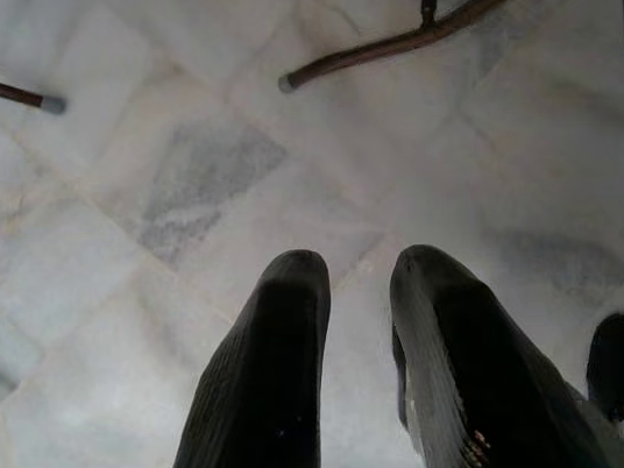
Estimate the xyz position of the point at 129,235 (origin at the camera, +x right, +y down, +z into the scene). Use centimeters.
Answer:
(-28.1, 0.3, 74.0)

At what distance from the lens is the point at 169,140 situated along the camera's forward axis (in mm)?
740

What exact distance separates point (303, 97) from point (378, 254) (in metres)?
0.257

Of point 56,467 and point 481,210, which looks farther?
point 56,467

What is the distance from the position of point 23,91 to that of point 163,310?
41.8 cm

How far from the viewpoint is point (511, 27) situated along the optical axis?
66.1cm

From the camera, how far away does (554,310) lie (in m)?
0.631

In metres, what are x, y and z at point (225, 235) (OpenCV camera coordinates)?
(-0.129, 0.003, 0.713)

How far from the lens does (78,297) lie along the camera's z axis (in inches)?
29.52

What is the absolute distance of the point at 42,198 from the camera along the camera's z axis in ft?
2.537

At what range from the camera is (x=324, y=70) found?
25.21 inches

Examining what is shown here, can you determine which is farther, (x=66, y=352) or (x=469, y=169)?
(x=66, y=352)

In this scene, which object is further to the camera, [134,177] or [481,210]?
[134,177]

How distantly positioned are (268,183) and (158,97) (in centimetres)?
23.2

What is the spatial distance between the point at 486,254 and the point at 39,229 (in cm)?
68.8

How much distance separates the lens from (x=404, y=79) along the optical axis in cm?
67.9

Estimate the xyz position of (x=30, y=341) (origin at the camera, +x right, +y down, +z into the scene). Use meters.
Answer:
(-0.444, 0.170, 0.761)

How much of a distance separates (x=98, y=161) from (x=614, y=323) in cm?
78.9

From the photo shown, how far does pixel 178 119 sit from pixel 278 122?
0.161 metres

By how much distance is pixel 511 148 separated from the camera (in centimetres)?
65.3

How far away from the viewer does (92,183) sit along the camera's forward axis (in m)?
0.758
